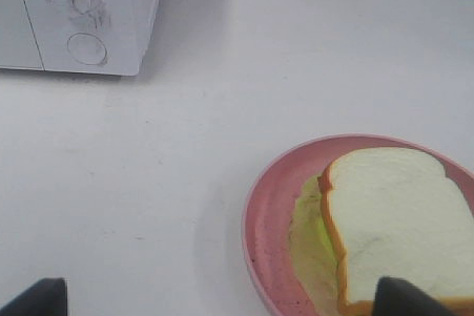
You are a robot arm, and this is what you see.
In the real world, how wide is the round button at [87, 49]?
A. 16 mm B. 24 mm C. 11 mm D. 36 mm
D. 36 mm
